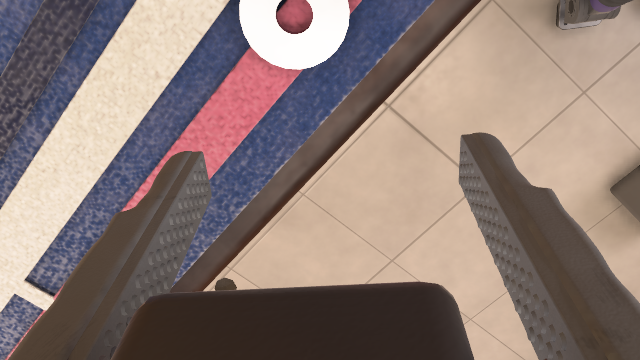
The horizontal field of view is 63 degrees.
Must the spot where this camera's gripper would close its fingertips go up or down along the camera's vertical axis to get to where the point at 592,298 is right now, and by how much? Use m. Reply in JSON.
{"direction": "down", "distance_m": 0.025}

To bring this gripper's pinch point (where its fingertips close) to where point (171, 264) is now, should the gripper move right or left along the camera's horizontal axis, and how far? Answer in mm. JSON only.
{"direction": "left", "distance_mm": 41}

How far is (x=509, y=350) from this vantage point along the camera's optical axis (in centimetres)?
149.0

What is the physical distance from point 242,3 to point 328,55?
69 mm

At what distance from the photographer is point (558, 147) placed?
1.197 metres

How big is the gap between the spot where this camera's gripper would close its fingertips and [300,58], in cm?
22.0

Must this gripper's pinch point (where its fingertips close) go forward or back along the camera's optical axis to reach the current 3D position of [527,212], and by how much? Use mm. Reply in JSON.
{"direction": "back", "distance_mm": 51}

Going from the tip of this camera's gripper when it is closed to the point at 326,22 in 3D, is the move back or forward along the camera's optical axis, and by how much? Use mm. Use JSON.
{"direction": "forward", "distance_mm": 191}

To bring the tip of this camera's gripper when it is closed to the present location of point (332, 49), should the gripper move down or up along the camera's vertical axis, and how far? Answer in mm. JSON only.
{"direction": "up", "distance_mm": 88}

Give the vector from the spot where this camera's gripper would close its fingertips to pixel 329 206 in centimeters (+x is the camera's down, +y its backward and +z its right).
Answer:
(7.0, -111.7, 2.0)

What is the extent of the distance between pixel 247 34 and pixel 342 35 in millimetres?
66

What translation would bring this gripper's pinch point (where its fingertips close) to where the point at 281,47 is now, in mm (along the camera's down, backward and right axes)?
(-89, -200, -31)

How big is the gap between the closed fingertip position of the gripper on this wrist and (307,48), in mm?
219

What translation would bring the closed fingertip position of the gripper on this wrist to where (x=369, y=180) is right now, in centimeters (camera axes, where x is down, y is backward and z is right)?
(0.6, -108.1, 11.5)

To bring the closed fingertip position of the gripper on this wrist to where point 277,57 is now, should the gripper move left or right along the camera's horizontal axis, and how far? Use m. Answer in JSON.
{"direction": "left", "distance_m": 0.034}

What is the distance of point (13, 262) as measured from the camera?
47.3 cm

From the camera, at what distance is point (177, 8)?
0.366 metres

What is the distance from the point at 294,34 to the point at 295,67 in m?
0.023

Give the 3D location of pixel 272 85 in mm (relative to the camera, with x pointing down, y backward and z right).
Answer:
(-71, -390, -36)

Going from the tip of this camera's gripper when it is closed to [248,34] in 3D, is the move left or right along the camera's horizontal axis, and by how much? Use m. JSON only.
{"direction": "left", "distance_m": 0.054}
